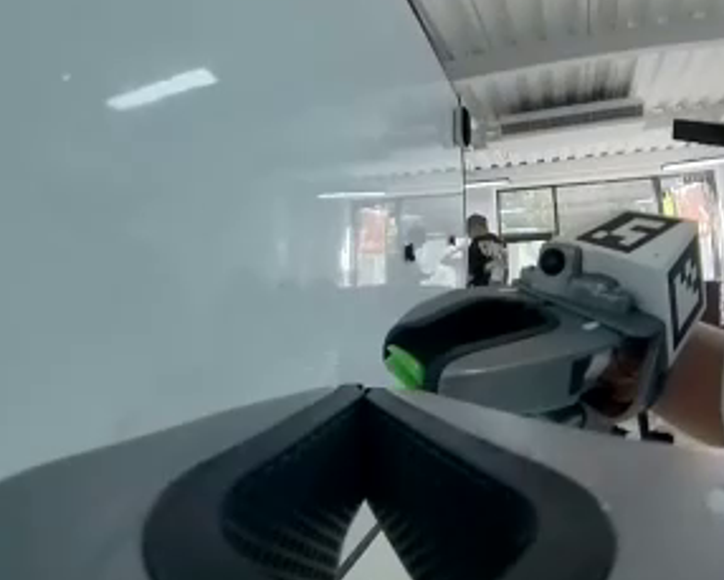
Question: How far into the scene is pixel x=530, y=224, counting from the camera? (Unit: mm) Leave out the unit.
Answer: 4201

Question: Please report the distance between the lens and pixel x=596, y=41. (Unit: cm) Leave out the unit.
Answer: 205.8

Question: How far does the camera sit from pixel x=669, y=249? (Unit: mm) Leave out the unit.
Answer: 169

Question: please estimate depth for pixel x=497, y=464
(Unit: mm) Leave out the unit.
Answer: 71

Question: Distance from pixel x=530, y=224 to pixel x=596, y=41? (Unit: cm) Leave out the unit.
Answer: 236.0

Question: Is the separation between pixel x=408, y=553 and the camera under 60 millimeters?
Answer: no

